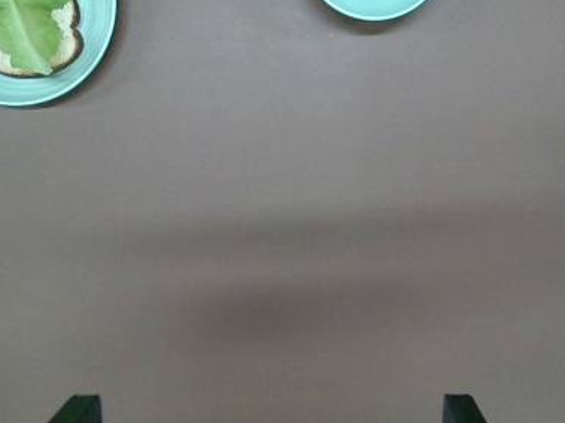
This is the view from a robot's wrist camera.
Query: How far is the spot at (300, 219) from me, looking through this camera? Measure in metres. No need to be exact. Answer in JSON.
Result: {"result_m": 0.59}
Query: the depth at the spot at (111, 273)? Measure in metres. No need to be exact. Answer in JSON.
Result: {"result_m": 0.61}
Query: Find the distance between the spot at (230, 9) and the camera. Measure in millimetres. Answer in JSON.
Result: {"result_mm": 560}
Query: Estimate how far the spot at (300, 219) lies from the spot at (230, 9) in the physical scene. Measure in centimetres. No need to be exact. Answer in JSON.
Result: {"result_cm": 22}
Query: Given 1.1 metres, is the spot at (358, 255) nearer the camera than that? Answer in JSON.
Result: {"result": true}
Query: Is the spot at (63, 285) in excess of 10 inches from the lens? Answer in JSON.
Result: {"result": true}
